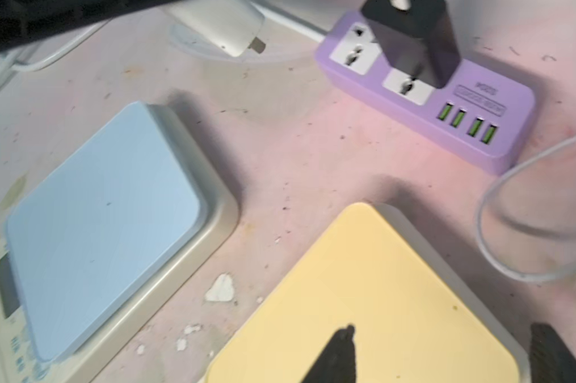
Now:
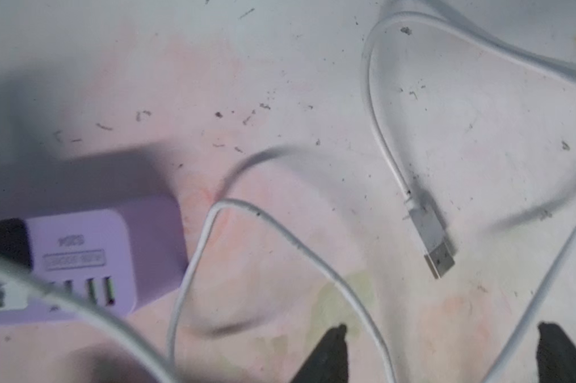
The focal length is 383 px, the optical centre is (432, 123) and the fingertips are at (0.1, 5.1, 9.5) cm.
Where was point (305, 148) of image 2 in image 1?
out of view
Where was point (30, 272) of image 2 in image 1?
[440, 88]
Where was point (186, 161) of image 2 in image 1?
[565, 102]
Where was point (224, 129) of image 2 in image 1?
out of view
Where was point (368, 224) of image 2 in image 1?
out of view
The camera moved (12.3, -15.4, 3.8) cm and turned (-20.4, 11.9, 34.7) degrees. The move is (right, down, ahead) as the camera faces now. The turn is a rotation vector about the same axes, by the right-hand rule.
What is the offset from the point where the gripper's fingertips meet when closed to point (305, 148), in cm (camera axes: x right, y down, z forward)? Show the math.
In image 1: out of view, so can't triangulate
Depth ≈ 19.9 cm
Right of the camera = (x - centre x) × depth / focal length = (305 - 432) × 19.9 / 383 = -6.6 cm
Down from the camera = (y - centre y) × depth / focal length = (148 - 123) × 19.9 / 383 = 1.3 cm
Offset = (right, down, depth) - fingertips = (-6.6, 1.3, 19.9) - (0.1, 5.1, 9.5) = (-6.7, -3.8, 10.4) cm
Would the fingertips close on that exact spot? no
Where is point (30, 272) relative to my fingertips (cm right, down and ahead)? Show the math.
In image 1: (440, 88)
Lens distortion: small
Corrected for the turn = (440, 88) rotated by (20.4, -11.9, -34.7) degrees = (292, -27)
Disparity in y = -27 - 272 = -299 px
Pixels from centre = -27 - 123 = -150 px
Depth = (focal length × move down - pixels from centre × move ahead) / disparity = (383 × (-15.4) - (-150) × 3.8) / (-299) = (-5898.2 - (-570)) / (-299) = -5328.2 / (-299) = 17.8 cm
Right of the camera ≈ -18.8 cm
Down from the camera ≈ 6.5 cm
Offset = (right, down, depth) - fingertips = (-18.8, 6.5, 17.8) - (0.1, 5.1, 9.5) = (-18.9, 1.4, 8.3) cm
Would the fingertips close on that exact spot? no
